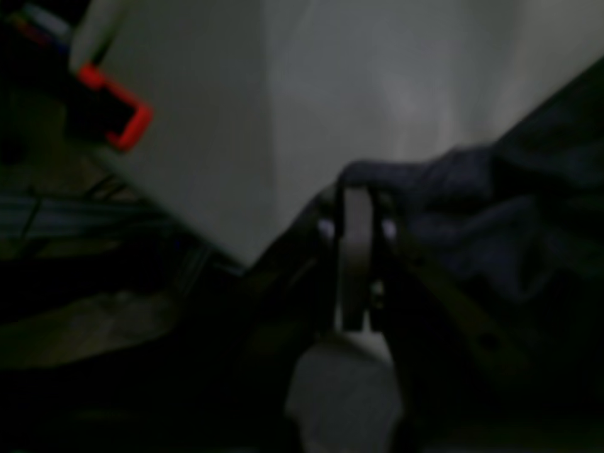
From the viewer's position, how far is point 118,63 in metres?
0.237

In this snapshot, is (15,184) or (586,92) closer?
(586,92)

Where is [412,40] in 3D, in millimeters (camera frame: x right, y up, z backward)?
(62, 104, -185)

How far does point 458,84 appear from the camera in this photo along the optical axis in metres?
0.177

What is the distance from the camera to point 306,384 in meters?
0.959

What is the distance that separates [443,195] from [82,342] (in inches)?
51.34

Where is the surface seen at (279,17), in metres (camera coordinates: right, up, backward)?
(-0.013, 0.125, -0.208)

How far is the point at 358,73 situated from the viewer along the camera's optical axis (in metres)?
0.193

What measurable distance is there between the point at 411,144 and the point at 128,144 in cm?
17.3

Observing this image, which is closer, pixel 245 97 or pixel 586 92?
pixel 586 92

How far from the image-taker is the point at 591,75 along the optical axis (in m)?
0.155

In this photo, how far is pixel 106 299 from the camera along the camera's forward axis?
1138mm

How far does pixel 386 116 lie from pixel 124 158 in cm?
16.7

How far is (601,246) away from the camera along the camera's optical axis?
0.459 ft

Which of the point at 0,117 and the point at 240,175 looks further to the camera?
the point at 0,117

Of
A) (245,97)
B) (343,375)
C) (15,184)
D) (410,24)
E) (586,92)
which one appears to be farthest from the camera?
(15,184)

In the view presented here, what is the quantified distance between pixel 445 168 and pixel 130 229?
2.249 feet

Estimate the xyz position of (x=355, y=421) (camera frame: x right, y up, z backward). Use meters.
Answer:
(0.147, -0.533, -0.915)

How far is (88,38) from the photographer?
9.84 inches

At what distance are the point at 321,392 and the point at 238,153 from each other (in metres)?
0.896

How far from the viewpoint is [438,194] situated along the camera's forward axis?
0.164 metres

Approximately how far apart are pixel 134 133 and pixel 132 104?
0.018m

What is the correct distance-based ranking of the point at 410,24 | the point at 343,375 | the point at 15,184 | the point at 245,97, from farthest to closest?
1. the point at 15,184
2. the point at 343,375
3. the point at 245,97
4. the point at 410,24
